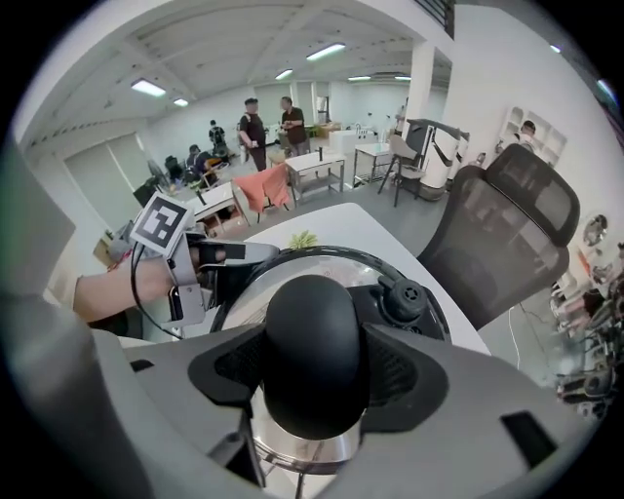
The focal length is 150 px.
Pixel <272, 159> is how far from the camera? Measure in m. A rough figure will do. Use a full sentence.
The depth of pixel <272, 159> is 2.9 m.
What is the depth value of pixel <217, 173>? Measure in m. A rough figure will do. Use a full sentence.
Pixel <217, 173> sits 2.7 m from the camera.
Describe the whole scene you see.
You are close above a round, shiny object with a black rim on a white table, with a large black rounded shape in the middle of the view. An arm with a device carrying a black-and-white square marker reaches in from the left, and a dark mesh office chair stands on the right. Behind is a bright white workshop-like room with tables, equipment and several people, two of them standing together.
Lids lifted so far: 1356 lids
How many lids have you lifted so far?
1356 lids
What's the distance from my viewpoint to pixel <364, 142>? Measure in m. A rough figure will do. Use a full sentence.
Pixel <364, 142> lies at roughly 4.1 m from the camera.
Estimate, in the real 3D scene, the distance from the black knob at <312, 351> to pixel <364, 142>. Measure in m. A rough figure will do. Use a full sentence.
Between the black knob at <312, 351> and pixel <364, 142>, the distance is 5.7 m.
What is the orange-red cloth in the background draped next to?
A white table
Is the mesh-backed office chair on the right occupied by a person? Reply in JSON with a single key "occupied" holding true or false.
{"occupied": false}
